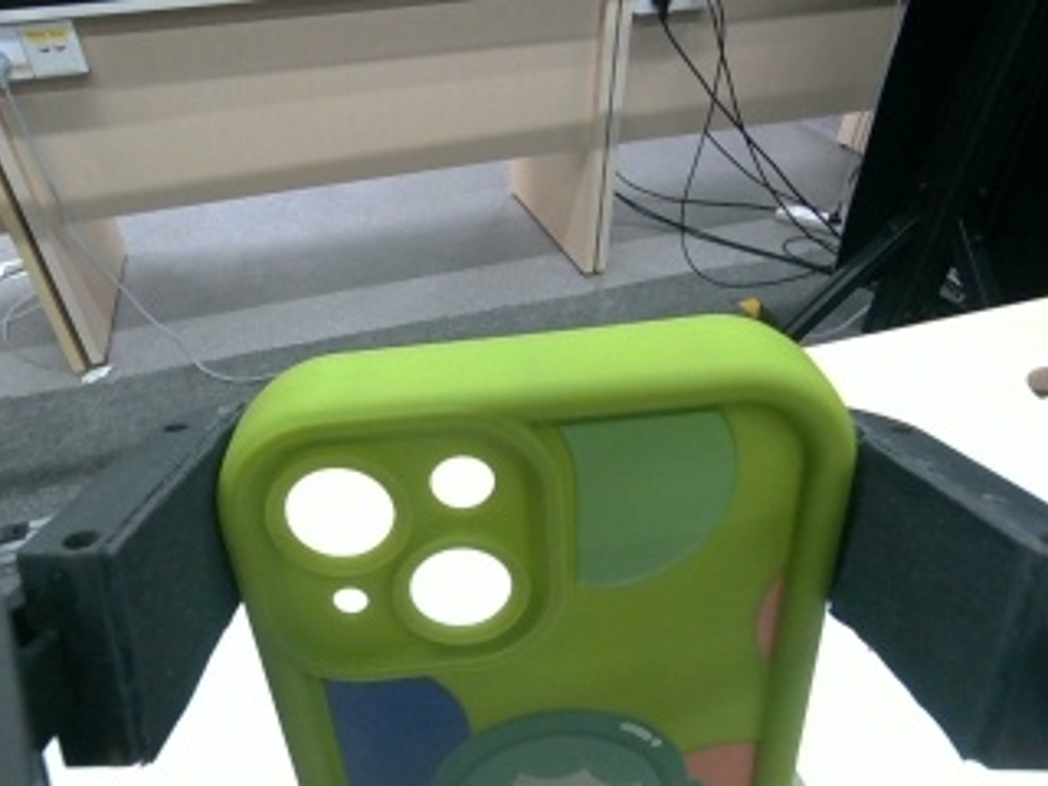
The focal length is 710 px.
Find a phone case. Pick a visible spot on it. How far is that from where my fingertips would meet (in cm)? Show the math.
Where the fingertips would meet: at (526, 441), depth ≈ 11.4 cm
Phone case: at (532, 512), depth ≈ 7.6 cm
Ahead = object depth − fingertip depth = 7.6 − 11.4 = -3.8 cm
Right of the fingertips ≈ -0.3 cm
Down from the fingertips ≈ 0.5 cm
Distance = √(ahead² + right² + down²) = √((-3.8)² + (-0.3)² + 0.5²) = 3.8 cm
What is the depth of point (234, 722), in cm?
24.5
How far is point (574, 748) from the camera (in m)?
0.091
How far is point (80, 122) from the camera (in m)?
1.288
